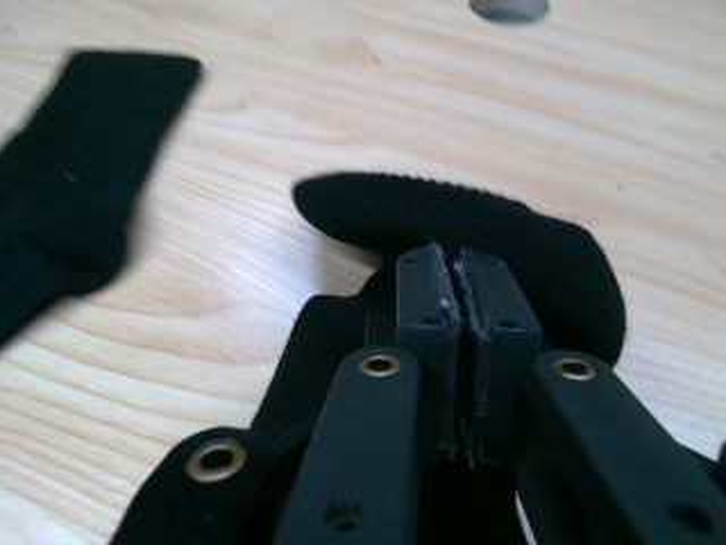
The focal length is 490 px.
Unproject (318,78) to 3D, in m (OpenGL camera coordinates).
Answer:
(-0.023, 0.103, -0.265)

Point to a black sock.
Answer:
(518,241)

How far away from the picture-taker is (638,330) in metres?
0.167

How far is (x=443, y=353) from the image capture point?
8.0 centimetres

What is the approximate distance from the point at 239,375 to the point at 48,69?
228mm

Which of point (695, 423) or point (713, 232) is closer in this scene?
point (695, 423)

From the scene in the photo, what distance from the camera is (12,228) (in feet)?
0.707

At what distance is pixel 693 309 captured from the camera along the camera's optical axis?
16.9cm

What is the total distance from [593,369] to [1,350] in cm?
19.9

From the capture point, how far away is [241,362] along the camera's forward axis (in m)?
0.175

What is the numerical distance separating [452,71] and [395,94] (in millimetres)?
36

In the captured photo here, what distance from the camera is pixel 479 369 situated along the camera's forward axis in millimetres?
79

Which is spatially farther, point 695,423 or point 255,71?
point 255,71

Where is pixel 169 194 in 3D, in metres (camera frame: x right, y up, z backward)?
(-0.084, 0.034, -0.224)

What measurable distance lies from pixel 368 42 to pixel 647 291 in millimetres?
203

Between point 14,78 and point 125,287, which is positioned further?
point 14,78

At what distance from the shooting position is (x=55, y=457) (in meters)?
0.162

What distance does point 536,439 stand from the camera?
7.1 centimetres
